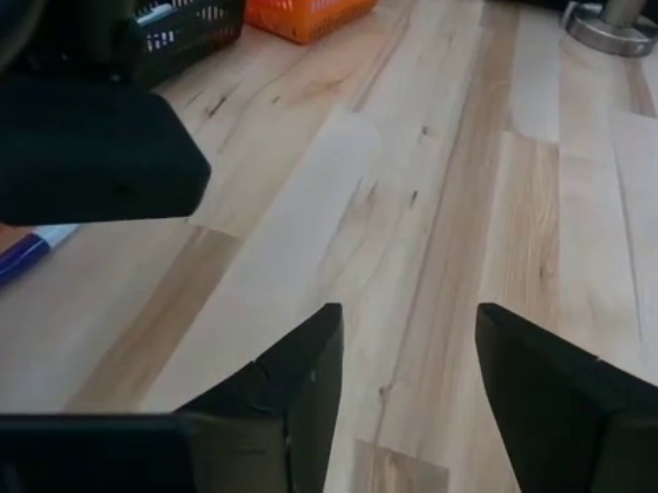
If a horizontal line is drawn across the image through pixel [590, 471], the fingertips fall above it.
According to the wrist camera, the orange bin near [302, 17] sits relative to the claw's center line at 11.3 cm up.
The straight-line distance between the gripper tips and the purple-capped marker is 21.4 cm.
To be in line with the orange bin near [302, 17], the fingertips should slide 7.4 cm to the left.
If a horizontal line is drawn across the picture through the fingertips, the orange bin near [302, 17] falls above it.
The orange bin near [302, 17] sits 38.9 cm from the camera.
